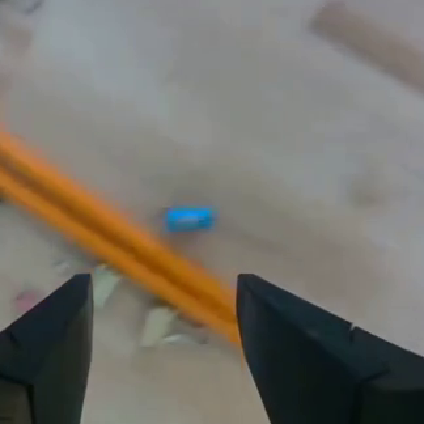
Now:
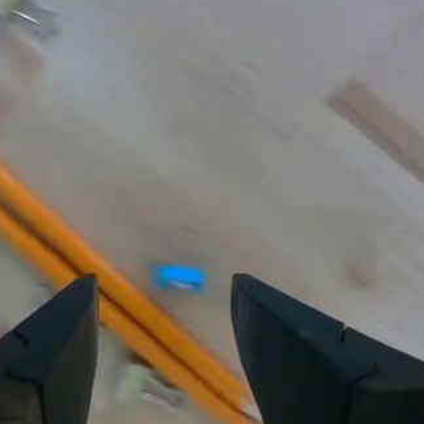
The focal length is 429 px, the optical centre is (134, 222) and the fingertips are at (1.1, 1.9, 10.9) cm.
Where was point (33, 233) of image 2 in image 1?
[49, 199]
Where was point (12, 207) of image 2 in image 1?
[26, 178]
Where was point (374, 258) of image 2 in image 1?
[377, 177]
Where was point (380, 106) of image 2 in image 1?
[358, 23]
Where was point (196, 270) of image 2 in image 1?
[206, 210]
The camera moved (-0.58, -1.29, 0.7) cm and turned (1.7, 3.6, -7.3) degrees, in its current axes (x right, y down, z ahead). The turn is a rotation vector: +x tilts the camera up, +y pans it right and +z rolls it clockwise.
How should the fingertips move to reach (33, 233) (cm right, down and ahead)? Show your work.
Match in image 1: (49, 199)
Lens distortion: small
Without the rotation = (49, 199) rotated by (-1.7, -3.6, 7.3) degrees = (24, 199)
Parallax in y = 199 - 233 = -34 px
Pixels from centre = 199 - 222 = -23 px
Depth = (focal length × move down - pixels from centre × move ahead) / parallax = (429 × (-1.29) - (-23) × 0.7) / (-34) = (-553.41 - (-16.1)) / (-34) = -537.31 / (-34) = 15.8 cm
Right of the camera = (x - centre x) × depth / focal length = (33 - 134) × 15.8 / 429 = -3.7 cm
Down from the camera = (y - centre y) × depth / focal length = (233 - 222) × 15.8 / 429 = 0.4 cm
From the fingertips = (right, down, depth) - fingertips = (-3.7, 0.4, 15.8) - (1.1, 1.9, 10.9) = (-4.8, -1.5, 4.9) cm
Between the fingers? no
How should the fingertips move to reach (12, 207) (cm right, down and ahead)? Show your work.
Match in image 1: (26, 178)
Lens distortion: small
Without the rotation = (26, 178) rotated by (-1.7, -3.6, 7.3) degrees = (3, 175)
Parallax in y = 175 - 207 = -32 px
Pixels from centre = 175 - 222 = -47 px
Depth = (focal length × move down - pixels from centre × move ahead) / parallax = (429 × (-1.29) - (-47) × 0.7) / (-32) = (-553.41 - (-32.9)) / (-32) = -520.51 / (-32) = 16.3 cm
Right of the camera = (x - centre x) × depth / focal length = (12 - 134) × 16.3 / 429 = -4.6 cm
Down from the camera = (y - centre y) × depth / focal length = (207 - 222) × 16.3 / 429 = -0.6 cm
From the fingertips = (right, down, depth) - fingertips = (-4.6, -0.6, 16.3) - (1.1, 1.9, 10.9) = (-5.7, -2.5, 5.4) cm
Between the fingers? no
